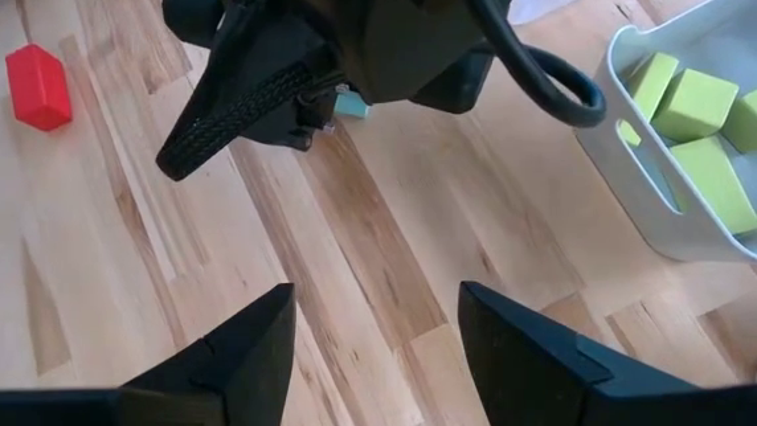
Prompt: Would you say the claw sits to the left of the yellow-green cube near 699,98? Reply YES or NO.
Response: YES

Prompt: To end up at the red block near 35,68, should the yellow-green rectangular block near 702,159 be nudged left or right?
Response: left

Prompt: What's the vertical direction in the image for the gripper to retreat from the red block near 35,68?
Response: down

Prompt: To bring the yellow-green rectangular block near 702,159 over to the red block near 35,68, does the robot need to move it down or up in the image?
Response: up

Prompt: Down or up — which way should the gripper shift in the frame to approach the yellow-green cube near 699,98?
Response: up

